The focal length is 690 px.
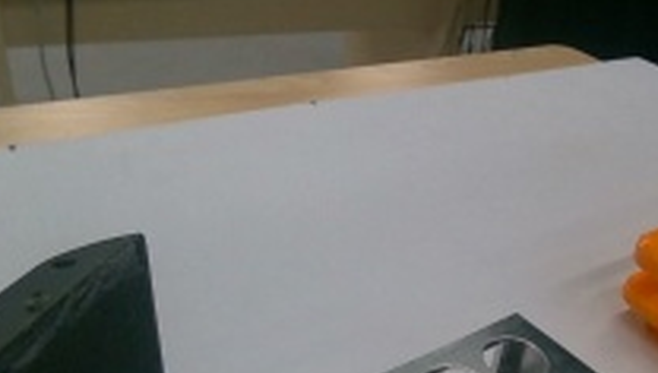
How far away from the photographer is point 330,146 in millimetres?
463

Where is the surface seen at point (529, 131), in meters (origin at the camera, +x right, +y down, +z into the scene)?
(0.155, -0.043, 0.517)

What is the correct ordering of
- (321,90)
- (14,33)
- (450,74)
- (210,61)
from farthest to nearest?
(210,61) > (14,33) > (450,74) > (321,90)

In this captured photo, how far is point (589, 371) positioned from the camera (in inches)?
7.20

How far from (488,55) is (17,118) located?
0.46 m

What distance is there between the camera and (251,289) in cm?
32.5

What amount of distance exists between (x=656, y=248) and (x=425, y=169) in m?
0.18

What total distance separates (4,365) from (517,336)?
156mm

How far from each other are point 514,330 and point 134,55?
231.8 centimetres

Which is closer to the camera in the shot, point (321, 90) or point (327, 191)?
point (327, 191)

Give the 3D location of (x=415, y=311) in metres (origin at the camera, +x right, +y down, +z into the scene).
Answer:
(0.041, 0.059, 0.318)

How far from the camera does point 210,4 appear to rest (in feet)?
5.58

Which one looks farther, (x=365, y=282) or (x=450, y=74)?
(x=450, y=74)

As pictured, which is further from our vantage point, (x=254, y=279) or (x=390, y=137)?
(x=390, y=137)

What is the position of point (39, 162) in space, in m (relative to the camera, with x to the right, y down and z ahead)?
(-0.161, -0.012, 0.415)

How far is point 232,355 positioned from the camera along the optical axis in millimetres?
285

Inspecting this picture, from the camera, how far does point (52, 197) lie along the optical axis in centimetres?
38.2

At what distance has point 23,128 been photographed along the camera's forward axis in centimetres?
49.0

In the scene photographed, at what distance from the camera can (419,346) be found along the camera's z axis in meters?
0.30

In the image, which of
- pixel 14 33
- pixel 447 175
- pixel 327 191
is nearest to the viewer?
pixel 327 191

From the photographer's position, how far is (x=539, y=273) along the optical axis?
35.1 cm

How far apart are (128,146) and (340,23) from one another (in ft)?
4.96

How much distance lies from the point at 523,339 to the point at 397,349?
0.11 meters
